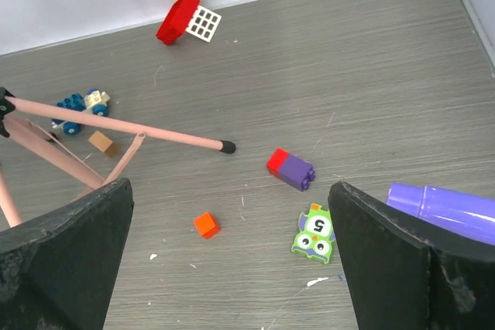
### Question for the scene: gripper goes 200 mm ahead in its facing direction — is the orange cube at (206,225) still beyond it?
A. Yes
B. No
B

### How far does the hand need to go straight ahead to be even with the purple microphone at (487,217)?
13 mm

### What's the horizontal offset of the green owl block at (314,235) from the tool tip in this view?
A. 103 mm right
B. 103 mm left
A

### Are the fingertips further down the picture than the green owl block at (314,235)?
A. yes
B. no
B

